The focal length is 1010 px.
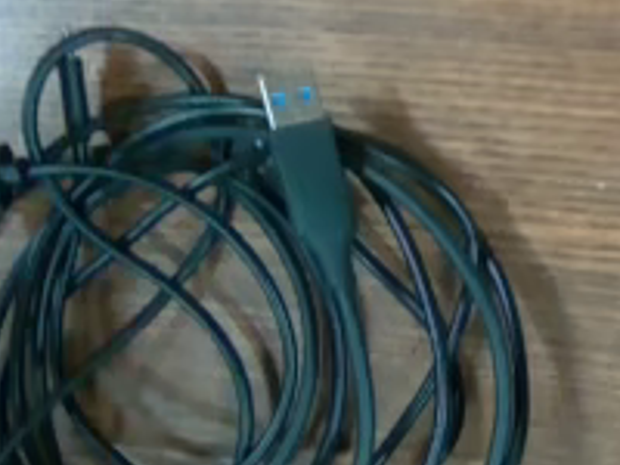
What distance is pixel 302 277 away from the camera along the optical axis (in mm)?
241

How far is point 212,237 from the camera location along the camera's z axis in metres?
0.255

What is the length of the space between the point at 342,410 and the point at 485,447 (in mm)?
36

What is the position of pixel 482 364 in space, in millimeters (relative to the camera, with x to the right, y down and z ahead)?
(42, 32, 240)

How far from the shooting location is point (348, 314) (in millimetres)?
226

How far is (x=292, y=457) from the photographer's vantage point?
0.243 meters

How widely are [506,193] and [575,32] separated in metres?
0.041

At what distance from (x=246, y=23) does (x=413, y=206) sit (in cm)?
6.3

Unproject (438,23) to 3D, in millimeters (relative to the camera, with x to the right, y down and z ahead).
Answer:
(31, -50, 241)

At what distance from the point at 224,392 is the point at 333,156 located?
2.88 inches

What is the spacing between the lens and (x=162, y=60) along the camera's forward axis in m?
0.254

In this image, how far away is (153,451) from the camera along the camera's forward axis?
0.264 metres

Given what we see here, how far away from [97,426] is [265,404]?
0.045m

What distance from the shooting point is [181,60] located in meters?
0.252

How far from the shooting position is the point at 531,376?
0.237 m

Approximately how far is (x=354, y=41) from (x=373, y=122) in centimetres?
2.0

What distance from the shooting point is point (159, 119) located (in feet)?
0.829

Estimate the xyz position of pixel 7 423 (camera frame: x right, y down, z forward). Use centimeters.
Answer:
(-7.5, 4.9, 26.4)
